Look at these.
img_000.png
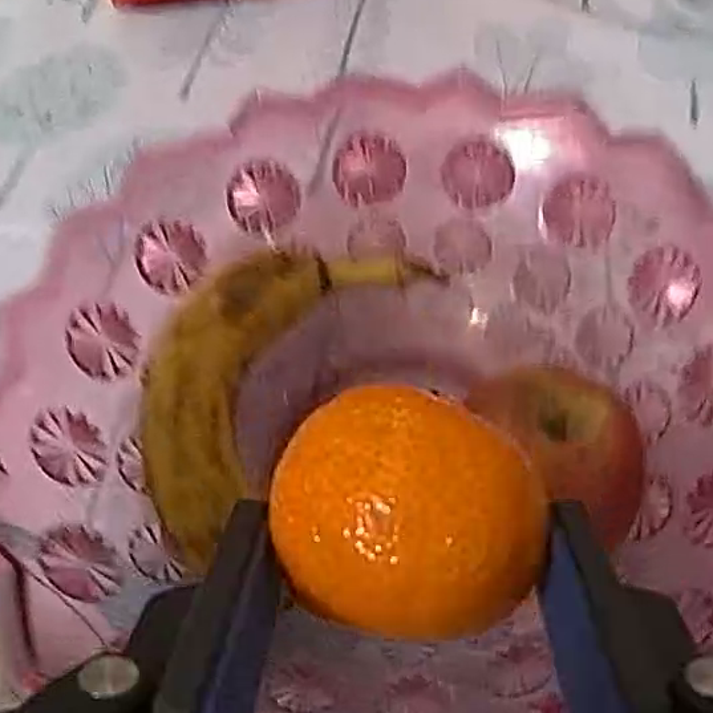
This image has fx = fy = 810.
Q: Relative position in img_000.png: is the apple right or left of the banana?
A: Right
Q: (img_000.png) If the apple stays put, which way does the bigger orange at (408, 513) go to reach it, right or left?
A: Right
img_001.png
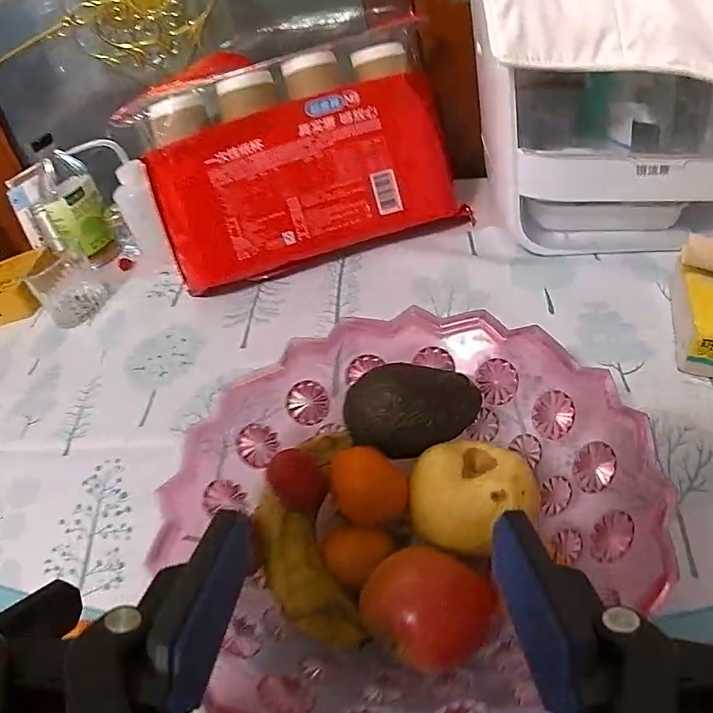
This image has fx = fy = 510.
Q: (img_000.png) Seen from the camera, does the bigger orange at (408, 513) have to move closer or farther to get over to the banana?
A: Farther
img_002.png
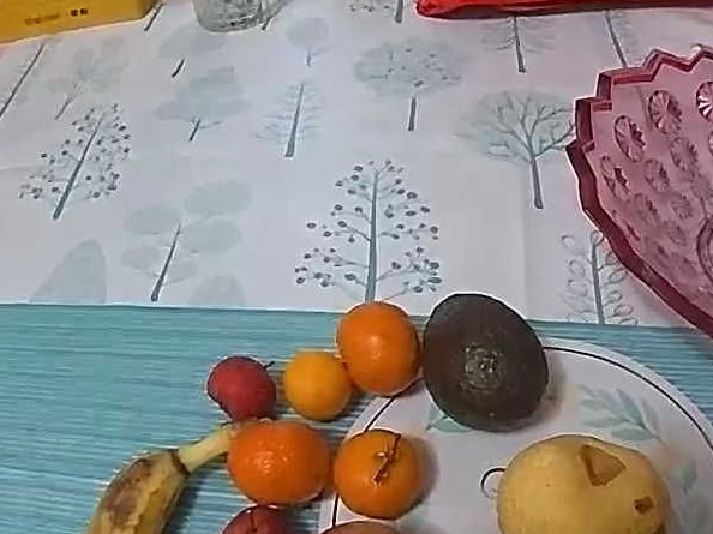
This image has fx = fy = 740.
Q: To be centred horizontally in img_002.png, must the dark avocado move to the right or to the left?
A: Left
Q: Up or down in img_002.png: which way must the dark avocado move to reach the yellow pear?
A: Down
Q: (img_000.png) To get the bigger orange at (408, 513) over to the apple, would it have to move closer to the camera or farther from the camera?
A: Farther
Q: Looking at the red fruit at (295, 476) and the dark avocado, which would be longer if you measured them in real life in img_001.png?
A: The dark avocado
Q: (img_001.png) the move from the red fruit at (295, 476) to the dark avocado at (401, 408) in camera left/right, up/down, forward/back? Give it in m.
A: Right by 0.056 meters; up by 0.033 meters; forward by 0.027 meters
